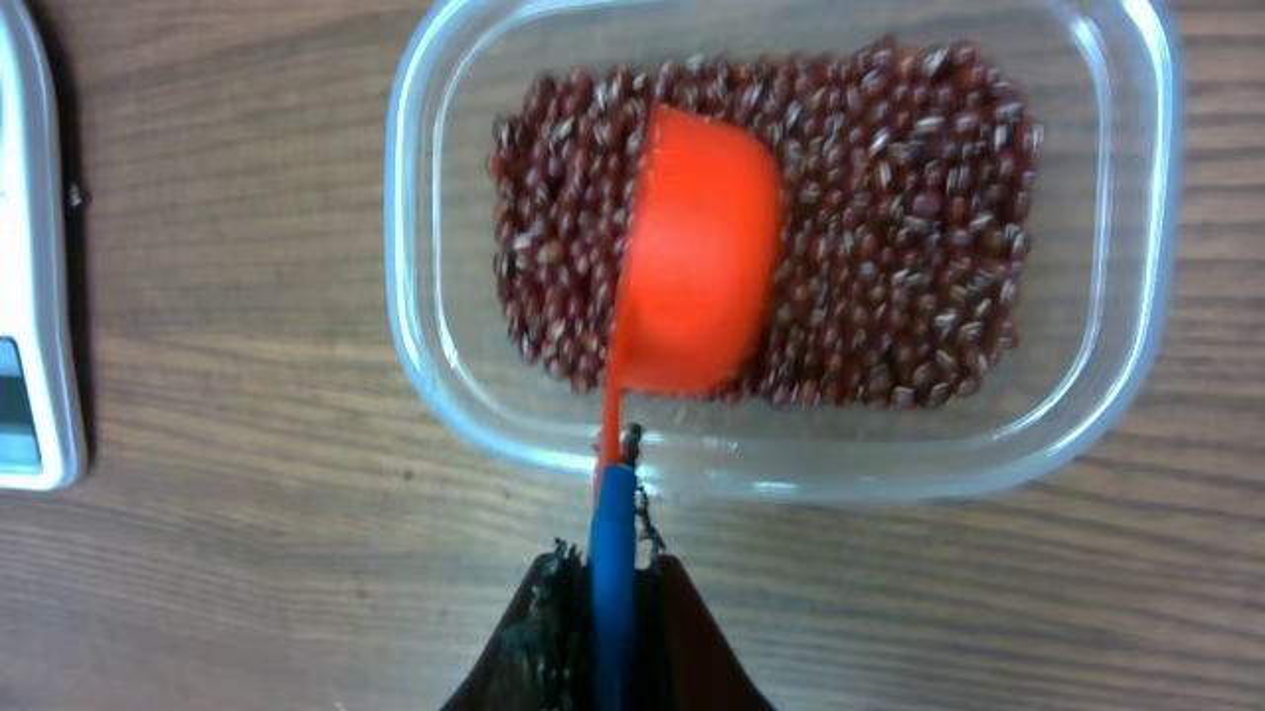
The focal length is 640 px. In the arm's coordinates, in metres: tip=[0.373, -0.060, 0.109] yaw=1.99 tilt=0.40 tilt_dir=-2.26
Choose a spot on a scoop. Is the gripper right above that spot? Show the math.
Scoop: at (700, 253)
Spot straight below the gripper: (695, 435)
Gap right in the picture ≈ 0.006 m
Gap up in the picture ≈ 0.053 m
Picture right, in the arm's axes = (cos(yaw), sin(yaw)) = (cos(1.99), sin(1.99)) = (-0.407, 0.913)
Picture up, in the arm's axes = (-sin(yaw), cos(yaw)) = (-0.913, -0.407)
Move = gap right × picture right + gap up × picture up = 0.006 × (-0.407, 0.913) + 0.053 × (-0.913, -0.407) = (-0.051, -0.016) m
New position = tip + move = (0.373, -0.060) + (-0.051, -0.016) = (0.322, -0.076) m
Distance to move = √((-0.051)² + (-0.016)²) = 0.053 m
Lined up (within 0.02 m)? 0.053 ≥ 0.02, so no
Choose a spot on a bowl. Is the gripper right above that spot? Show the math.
Bowl: at (1088, 52)
Spot straight below the gripper: (695, 435)
Gap right in the picture ≈ 0.109 m
Gap up in the picture ≈ 0.114 m
Picture right, in the arm's axes = (cos(yaw), sin(yaw)) = (cos(1.99), sin(1.99)) = (-0.407, 0.913)
Picture up, in the arm's axes = (-sin(yaw), cos(yaw)) = (-0.913, -0.407)
Move = gap right × picture right + gap up × picture up = 0.109 × (-0.407, 0.913) + 0.114 × (-0.913, -0.407) = (-0.148, 0.053) m
New position = tip + move = (0.373, -0.060) + (-0.148, 0.053) = (0.225, -0.007) m
Distance to move = √((-0.148)² + 0.053²) = 0.157 m
Lined up (within 0.02 m)? 0.157 ≥ 0.02, so no
